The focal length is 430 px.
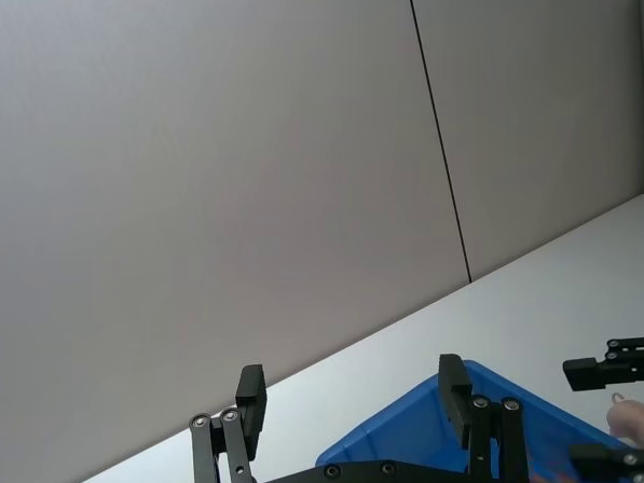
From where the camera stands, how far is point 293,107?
1.729ft

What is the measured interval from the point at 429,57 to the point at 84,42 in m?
0.426

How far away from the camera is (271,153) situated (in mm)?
526

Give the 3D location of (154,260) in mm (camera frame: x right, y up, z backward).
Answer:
(-194, -22, -497)

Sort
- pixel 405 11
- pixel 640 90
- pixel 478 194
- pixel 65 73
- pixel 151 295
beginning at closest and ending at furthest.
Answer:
pixel 65 73 → pixel 151 295 → pixel 405 11 → pixel 478 194 → pixel 640 90

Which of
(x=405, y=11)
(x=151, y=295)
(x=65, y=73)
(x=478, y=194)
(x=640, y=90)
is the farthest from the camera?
(x=640, y=90)

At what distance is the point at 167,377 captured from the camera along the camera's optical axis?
1.726 feet

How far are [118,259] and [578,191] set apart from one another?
0.731 metres

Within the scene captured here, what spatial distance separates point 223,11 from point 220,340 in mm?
394

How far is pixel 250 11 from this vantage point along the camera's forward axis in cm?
48.9

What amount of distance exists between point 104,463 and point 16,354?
0.551 ft

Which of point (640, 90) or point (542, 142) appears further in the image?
point (640, 90)

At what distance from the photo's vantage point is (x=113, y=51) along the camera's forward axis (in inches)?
17.54

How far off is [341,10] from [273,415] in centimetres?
51.0

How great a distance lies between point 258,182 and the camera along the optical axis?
52.7cm

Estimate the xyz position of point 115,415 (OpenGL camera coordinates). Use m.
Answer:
(-0.245, -0.207, -0.511)

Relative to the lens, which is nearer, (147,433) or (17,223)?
(17,223)

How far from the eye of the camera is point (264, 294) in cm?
55.5

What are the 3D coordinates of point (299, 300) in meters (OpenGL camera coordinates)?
(-0.030, -0.079, -0.575)

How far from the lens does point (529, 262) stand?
67.8 cm

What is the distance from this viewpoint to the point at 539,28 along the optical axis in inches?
25.12

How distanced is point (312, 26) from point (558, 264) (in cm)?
49.8

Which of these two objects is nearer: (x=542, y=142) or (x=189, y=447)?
(x=189, y=447)
